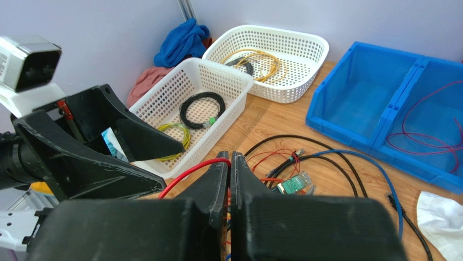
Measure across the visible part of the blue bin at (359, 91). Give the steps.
Physical size ≈ 25.1 cm
Opposite edges: (332, 138), (384, 48)
Size in pixels = √((384 − 332)² + (138 − 48)²) = 104 px
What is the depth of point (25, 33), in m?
0.568
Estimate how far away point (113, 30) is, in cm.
72.3
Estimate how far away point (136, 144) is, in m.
0.280
